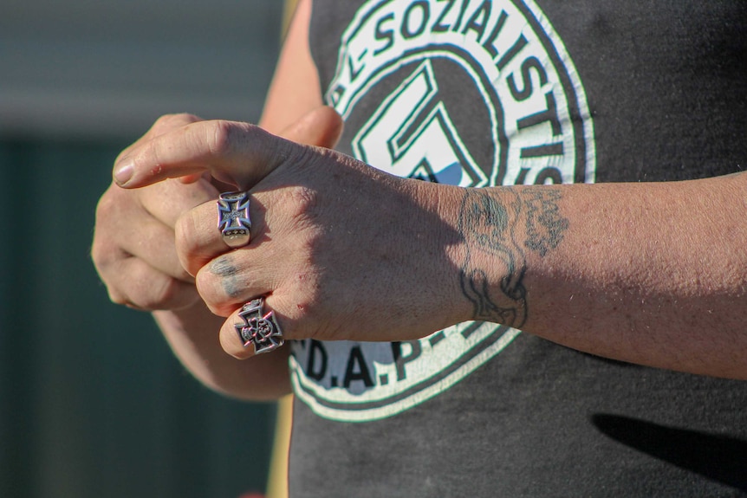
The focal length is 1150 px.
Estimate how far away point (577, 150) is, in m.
0.606
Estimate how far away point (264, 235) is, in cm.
52.3
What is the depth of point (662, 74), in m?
0.593
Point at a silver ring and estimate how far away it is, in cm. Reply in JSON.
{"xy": [234, 218], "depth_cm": 52.2}
